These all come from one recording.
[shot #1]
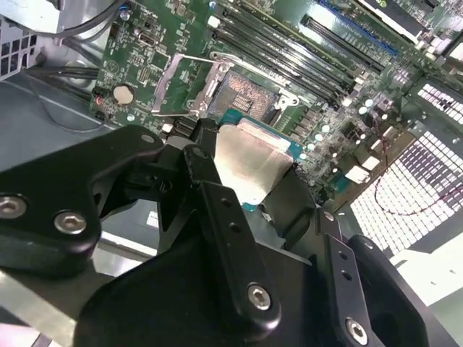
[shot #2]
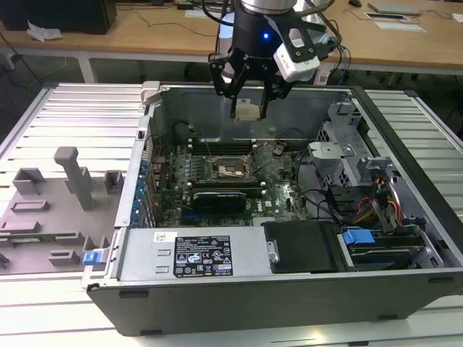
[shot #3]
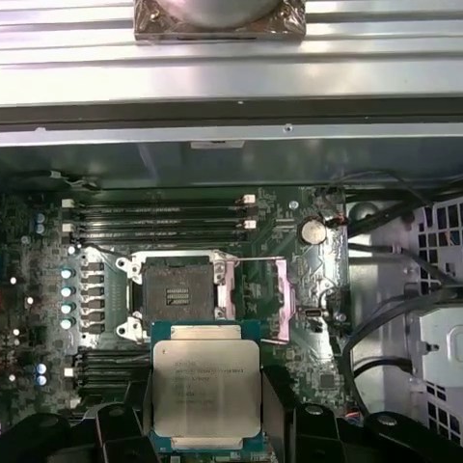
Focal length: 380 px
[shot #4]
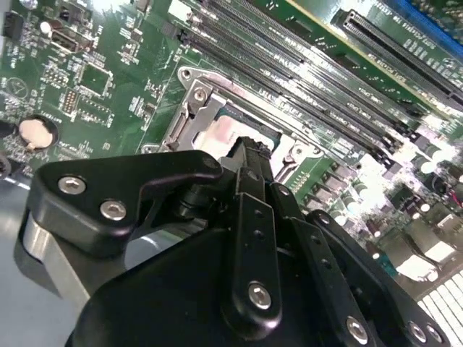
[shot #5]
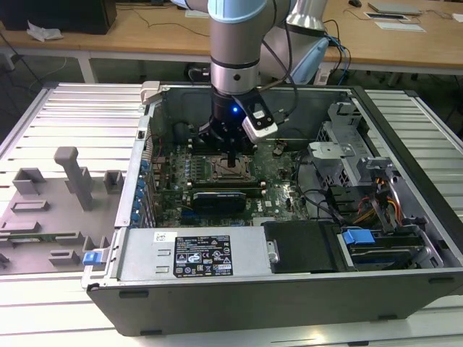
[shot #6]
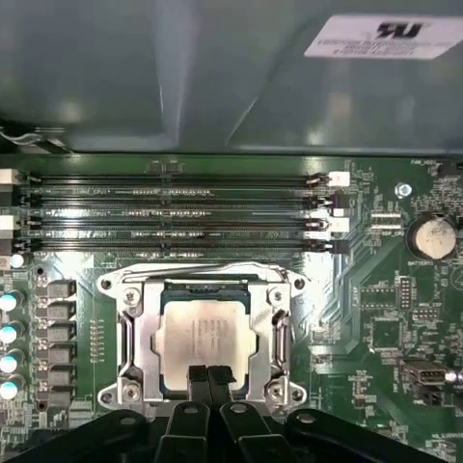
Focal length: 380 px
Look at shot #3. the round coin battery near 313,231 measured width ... 23mm
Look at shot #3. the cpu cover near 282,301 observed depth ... 317mm
